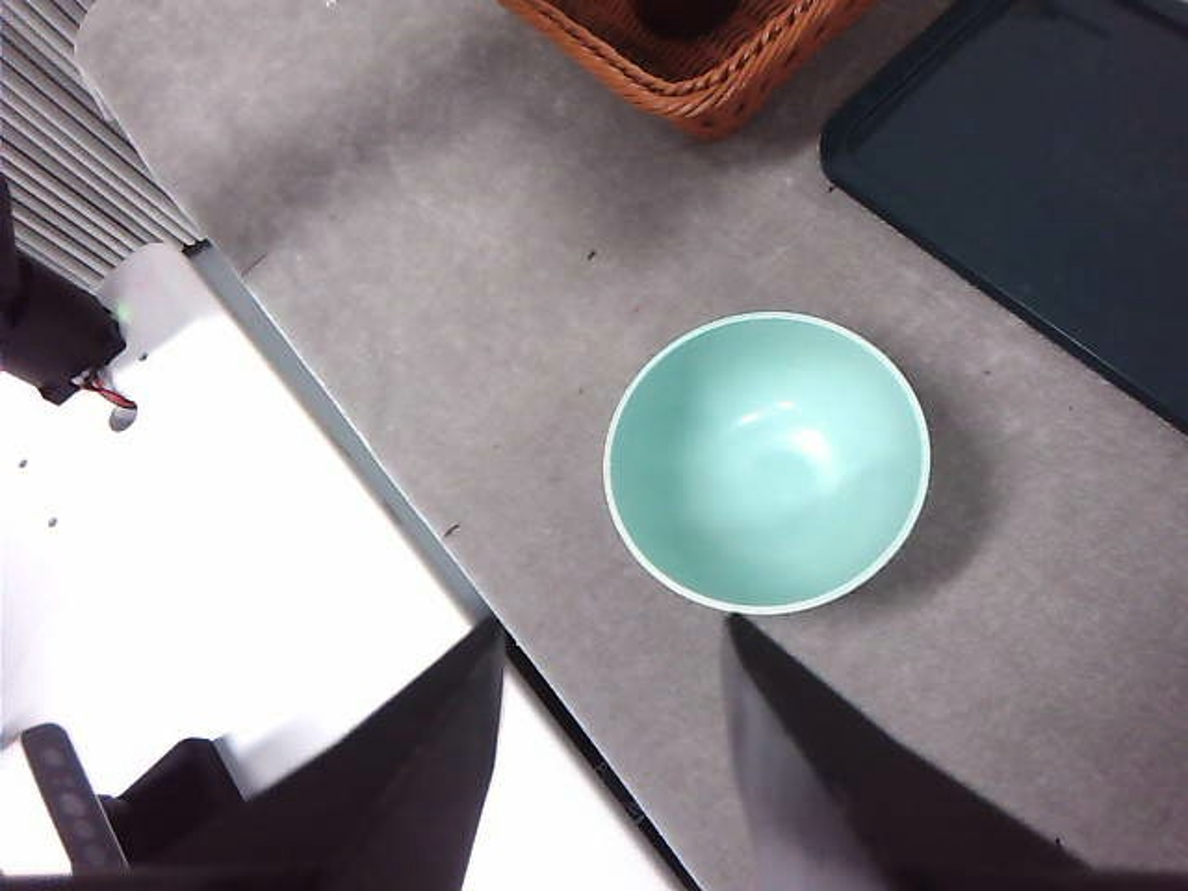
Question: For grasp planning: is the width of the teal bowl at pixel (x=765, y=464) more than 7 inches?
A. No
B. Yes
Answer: A

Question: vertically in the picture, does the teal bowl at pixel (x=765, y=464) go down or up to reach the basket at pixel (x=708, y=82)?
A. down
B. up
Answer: B

